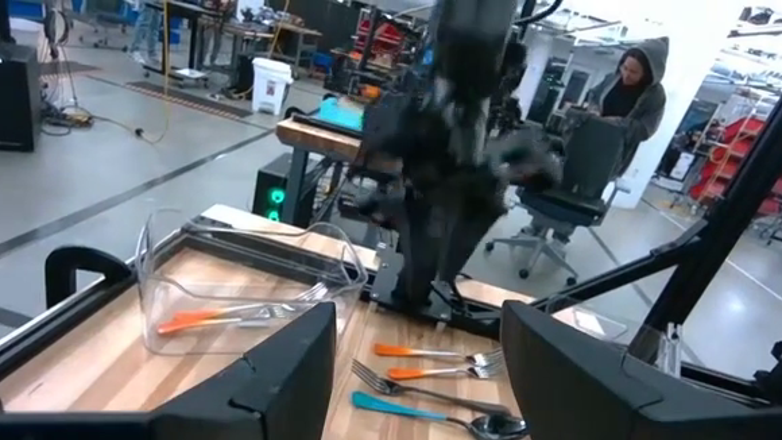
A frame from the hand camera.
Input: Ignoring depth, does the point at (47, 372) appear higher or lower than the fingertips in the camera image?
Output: lower
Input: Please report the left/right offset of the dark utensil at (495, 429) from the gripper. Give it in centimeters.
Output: right by 11.6 cm
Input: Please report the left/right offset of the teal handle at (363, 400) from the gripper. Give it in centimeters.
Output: left by 3.4 cm
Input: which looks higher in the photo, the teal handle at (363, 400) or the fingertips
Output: the fingertips
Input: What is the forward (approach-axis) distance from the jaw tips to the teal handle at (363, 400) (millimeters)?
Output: about 308 mm
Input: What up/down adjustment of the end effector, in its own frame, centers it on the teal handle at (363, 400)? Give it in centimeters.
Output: down by 27.6 cm
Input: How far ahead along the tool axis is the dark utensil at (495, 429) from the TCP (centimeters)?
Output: about 29.6 cm
